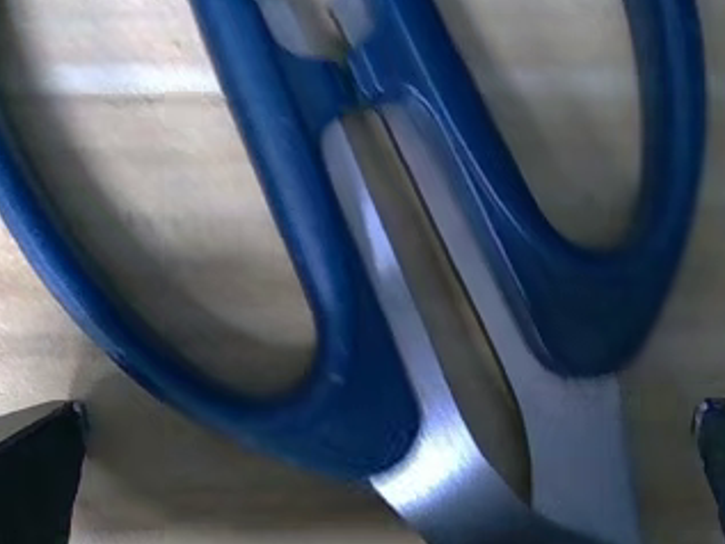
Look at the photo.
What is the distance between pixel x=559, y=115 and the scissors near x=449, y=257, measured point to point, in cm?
Around 2.4 centimetres
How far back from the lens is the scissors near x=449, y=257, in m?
Around 0.104 metres
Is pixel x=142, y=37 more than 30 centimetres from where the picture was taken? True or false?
False
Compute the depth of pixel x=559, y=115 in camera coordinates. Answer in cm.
Around 11.3 centimetres
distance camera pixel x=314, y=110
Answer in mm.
Around 104 millimetres
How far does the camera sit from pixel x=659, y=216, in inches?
Around 4.2 inches
